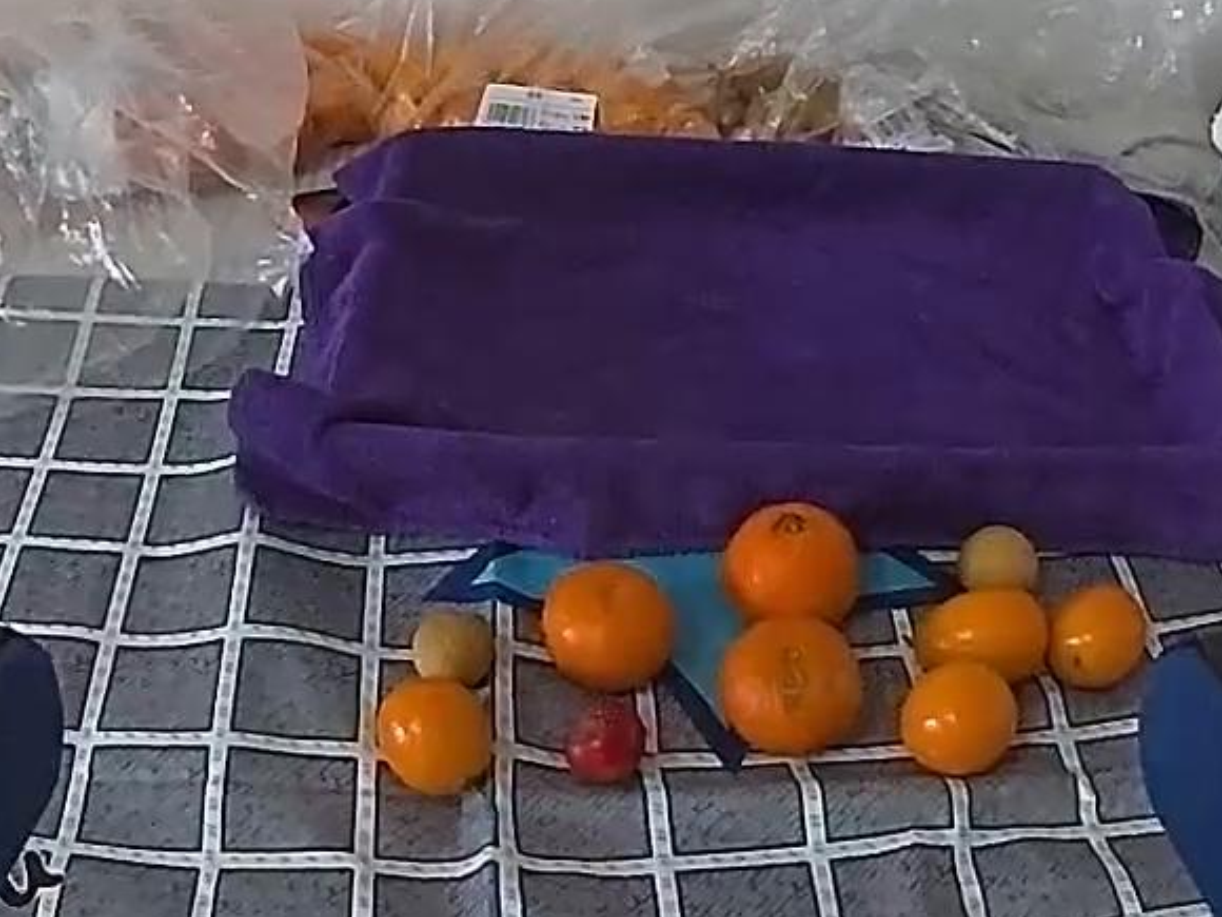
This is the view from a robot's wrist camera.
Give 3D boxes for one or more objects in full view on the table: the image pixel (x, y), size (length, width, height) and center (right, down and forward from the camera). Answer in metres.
orange fruit: [432, 736]; [0.029, 0.023, 0.022]; [-0.049, 0.081, 0.355] m
orange fruit: [959, 715]; [0.032, 0.025, 0.022]; [0.100, 0.080, 0.365] m
orange fruit: [786, 686]; [0.039, 0.028, 0.026]; [0.050, 0.070, 0.369] m
orange fruit: [605, 625]; [0.035, 0.029, 0.024]; [0.000, 0.053, 0.386] m
orange fruit: [1006, 631]; [0.038, 0.019, 0.022]; [0.112, 0.059, 0.389] m
orange fruit: [1098, 633]; [0.033, 0.023, 0.021]; [0.151, 0.062, 0.389] m

